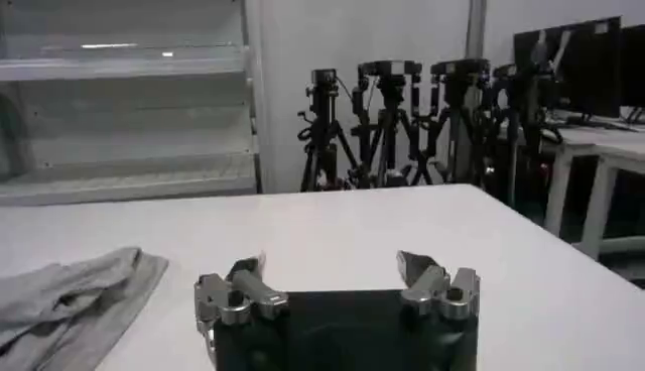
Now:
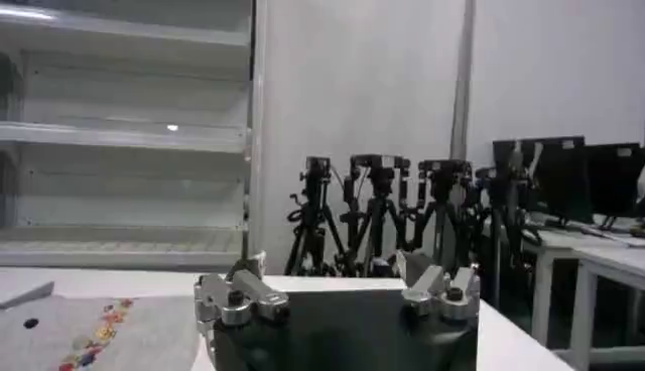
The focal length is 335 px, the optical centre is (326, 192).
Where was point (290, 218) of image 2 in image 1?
[300, 136]
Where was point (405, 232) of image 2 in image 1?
[418, 141]
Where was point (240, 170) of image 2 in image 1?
[243, 93]
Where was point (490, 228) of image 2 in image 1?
[507, 131]
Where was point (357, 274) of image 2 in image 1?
[371, 186]
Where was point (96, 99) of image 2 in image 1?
[78, 26]
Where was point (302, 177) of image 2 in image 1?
[309, 93]
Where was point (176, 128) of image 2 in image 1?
[172, 54]
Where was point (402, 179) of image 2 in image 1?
[414, 86]
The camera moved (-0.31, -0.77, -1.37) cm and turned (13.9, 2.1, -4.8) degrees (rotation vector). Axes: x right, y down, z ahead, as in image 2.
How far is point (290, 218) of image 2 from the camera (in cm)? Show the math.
Match in image 1: (300, 136)
Lens distortion: small
With the camera's turn undone = (300, 136) rotated by (-13.9, -2.1, 4.8) degrees = (289, 215)
Shift in y = 215 - 218 = -3 px, too small to triangulate
Depth by eye: about 140.5 cm
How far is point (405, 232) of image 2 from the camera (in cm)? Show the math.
Match in image 1: (418, 141)
Lens distortion: small
With the camera's turn undone = (418, 141) rotated by (-13.9, -2.1, 4.8) degrees = (405, 230)
Shift in y = 230 - 232 = -2 px, too small to triangulate
Depth by eye: about 142.3 cm
